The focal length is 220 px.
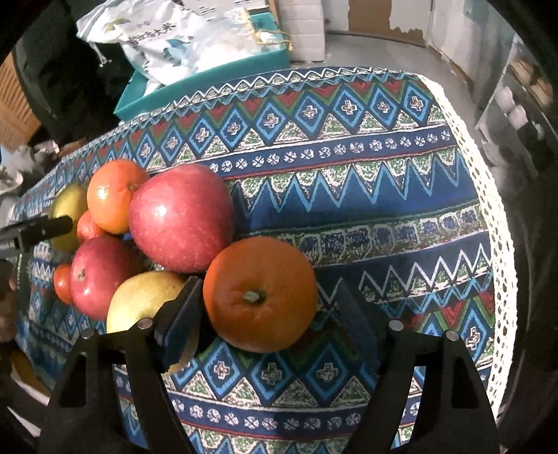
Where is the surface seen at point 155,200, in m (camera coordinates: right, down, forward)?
(-0.064, -0.014, 0.107)

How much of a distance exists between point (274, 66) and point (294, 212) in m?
0.283

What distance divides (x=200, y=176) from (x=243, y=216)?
0.057 metres

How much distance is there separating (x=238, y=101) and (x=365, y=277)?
196mm

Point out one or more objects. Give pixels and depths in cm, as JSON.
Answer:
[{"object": "green stem scar", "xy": [260, 293], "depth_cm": 9.6}, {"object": "tabletop", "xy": [384, 196], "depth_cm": 14.3}, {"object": "pale yellow-green apple", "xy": [140, 300], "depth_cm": 10.1}, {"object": "large red apple", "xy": [181, 217], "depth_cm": 10.8}]

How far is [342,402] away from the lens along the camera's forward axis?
0.332 ft

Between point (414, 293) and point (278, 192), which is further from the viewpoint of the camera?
point (278, 192)

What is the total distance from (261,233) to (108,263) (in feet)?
0.399

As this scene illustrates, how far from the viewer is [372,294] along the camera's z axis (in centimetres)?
12.3

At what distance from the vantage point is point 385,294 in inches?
4.71

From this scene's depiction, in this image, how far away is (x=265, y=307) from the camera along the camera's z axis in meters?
0.093

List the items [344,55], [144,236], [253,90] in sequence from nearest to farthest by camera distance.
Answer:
[144,236] < [253,90] < [344,55]

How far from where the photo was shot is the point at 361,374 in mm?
107

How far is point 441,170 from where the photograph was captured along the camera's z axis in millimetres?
126

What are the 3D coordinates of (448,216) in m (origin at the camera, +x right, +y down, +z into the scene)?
(0.129, -0.007, 0.116)

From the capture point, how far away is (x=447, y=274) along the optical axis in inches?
4.10

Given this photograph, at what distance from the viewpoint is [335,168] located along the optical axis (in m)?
0.161

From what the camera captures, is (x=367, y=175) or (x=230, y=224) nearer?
(x=230, y=224)
